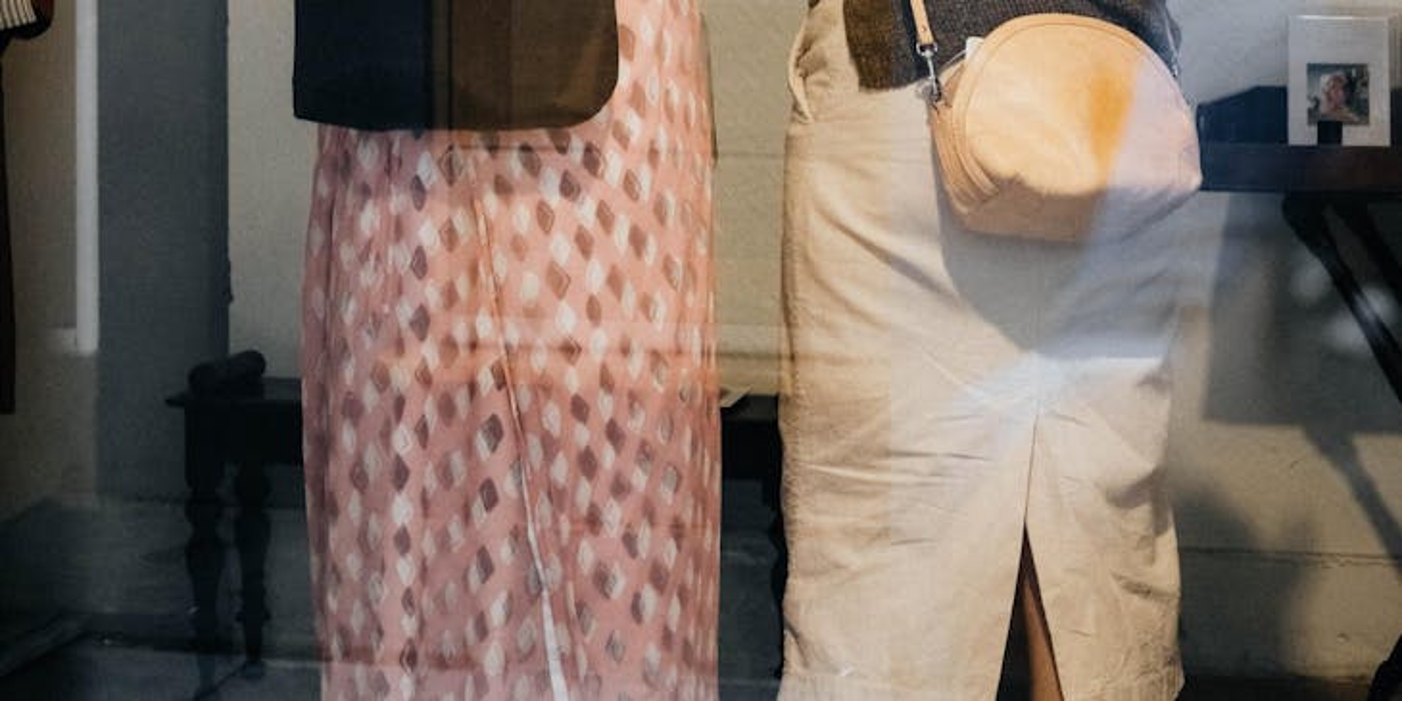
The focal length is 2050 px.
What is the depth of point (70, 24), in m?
3.845
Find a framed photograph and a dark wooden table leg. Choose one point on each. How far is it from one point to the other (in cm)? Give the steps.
Framed photograph: at (1343, 77), depth: about 359.6 cm
Dark wooden table leg: at (204, 521), depth: about 375.5 cm
Gap in the image plane: about 218.4 cm
Depth gap = 375.5 - 359.6 = 15.9 cm
Total distance = sqrt(gap in the image plane^2 + depth gap^2) = sqrt(218.4^2 + 15.9^2) = 219.0 cm
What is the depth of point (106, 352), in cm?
386.4
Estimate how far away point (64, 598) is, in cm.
385.8
